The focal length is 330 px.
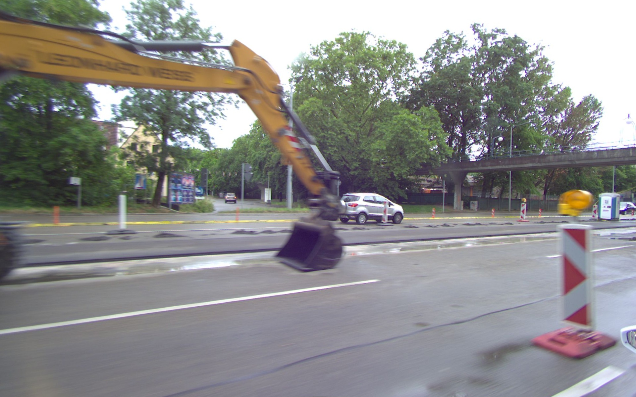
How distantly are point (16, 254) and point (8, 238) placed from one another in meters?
0.32

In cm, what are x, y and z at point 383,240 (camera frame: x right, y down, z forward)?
(217, 132, 1120)

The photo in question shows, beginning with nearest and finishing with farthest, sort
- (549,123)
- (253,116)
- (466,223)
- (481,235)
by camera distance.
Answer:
(253,116) → (481,235) → (466,223) → (549,123)

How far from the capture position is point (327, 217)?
23.8 feet

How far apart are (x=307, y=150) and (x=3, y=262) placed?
537 cm

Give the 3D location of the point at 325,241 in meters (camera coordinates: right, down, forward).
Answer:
(0.11, 0.81, 6.79)

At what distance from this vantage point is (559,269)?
12.1ft

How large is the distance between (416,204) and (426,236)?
96.7 ft

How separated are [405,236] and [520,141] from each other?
3784 centimetres

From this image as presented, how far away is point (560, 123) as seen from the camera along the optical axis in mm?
46899

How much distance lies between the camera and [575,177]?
5043cm

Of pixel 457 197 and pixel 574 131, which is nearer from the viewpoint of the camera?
pixel 457 197

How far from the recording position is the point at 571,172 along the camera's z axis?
175ft

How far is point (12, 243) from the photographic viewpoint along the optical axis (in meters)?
5.21

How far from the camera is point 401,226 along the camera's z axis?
1531cm

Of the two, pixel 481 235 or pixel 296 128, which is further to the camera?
pixel 481 235

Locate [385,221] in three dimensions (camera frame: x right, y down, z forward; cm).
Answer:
(334, 104, 1691)

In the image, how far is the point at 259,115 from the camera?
6350mm

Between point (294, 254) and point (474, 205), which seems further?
point (474, 205)

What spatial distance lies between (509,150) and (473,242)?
37.2 meters

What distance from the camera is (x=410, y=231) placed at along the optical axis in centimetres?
1340

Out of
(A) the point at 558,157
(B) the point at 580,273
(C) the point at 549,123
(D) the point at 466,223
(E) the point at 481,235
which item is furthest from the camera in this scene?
(C) the point at 549,123

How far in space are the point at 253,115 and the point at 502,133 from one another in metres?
45.7
